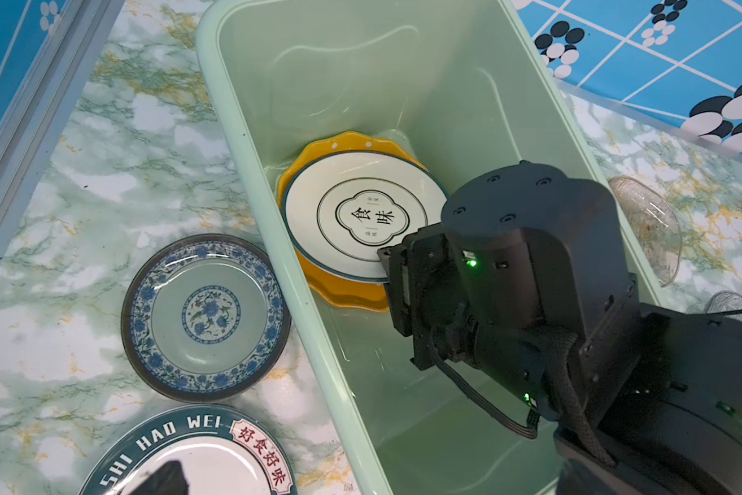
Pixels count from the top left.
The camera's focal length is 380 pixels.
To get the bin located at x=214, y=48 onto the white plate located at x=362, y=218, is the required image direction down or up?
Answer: down
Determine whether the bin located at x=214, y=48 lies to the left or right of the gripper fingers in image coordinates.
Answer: left
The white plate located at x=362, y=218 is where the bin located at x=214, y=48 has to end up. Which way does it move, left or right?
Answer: right
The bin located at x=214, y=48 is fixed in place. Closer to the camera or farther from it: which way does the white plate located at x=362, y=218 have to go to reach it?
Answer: closer
